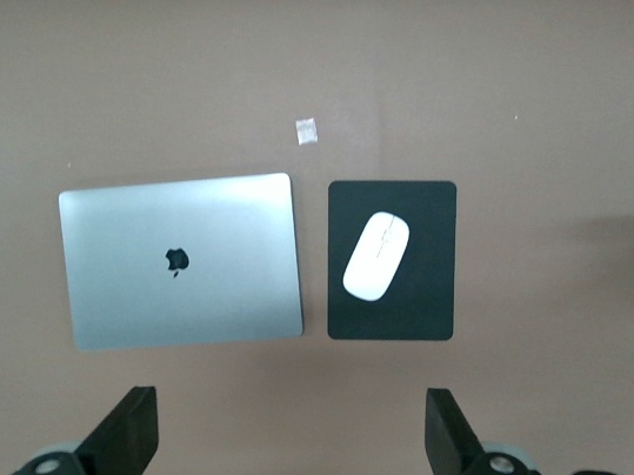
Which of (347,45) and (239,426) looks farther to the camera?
(239,426)

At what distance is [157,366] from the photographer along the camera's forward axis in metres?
0.61

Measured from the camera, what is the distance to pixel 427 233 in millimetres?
581

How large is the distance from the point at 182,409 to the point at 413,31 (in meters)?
0.57

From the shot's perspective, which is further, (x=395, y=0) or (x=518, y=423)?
(x=518, y=423)

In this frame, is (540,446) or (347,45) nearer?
(347,45)

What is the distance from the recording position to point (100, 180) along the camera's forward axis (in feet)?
1.94

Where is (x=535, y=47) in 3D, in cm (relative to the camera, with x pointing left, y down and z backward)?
(-27.2, -23.6, -55.4)

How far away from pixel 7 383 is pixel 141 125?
0.40 meters

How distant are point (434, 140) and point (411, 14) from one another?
159 mm

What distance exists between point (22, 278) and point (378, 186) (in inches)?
19.11

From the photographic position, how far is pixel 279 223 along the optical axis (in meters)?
0.58

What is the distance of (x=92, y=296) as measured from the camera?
1.957 ft

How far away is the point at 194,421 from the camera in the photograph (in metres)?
0.62

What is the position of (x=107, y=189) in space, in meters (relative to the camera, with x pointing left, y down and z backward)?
(0.268, -0.061, -0.583)

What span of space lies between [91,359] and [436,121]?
551 millimetres

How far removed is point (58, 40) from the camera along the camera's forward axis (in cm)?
57.7

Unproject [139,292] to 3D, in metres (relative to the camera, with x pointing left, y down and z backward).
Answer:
(0.229, 0.071, -0.591)

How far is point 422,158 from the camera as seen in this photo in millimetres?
573

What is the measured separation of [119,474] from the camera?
125 millimetres

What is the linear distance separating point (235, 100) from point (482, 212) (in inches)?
13.56
